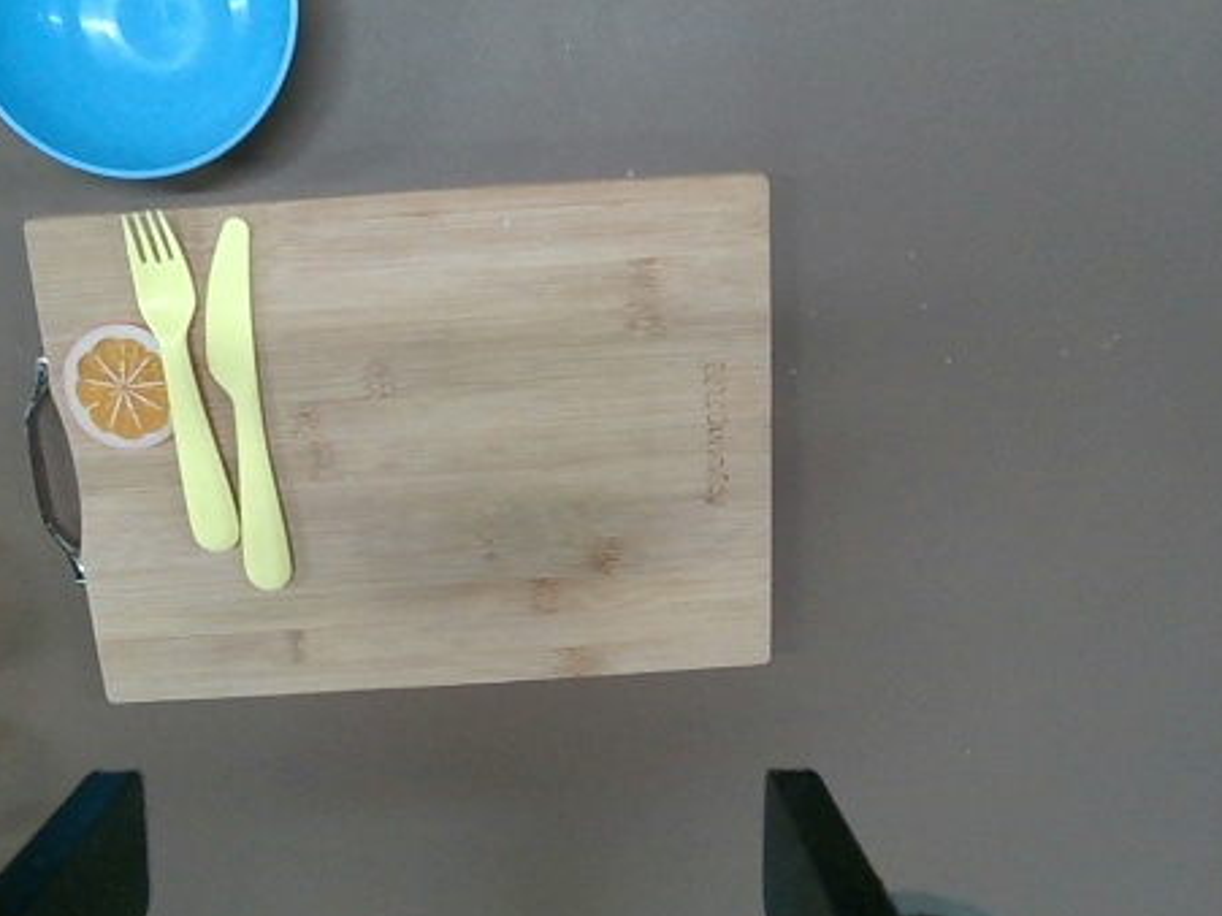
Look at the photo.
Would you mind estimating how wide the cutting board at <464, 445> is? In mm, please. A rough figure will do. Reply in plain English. Maybe 323 millimetres.
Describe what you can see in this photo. A wooden cutting board with a metal handle lies on a grey-brown surface, with a pale yellow fork and knife resting on its left side near an orange-slice design. Part of a shiny blue bowl shows in the top left corner. Two dark gripper fingers reach in from the bottom edge.
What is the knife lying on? The wooden cutting board
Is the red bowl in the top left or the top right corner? The bowl in the top left corner is blue, not red.
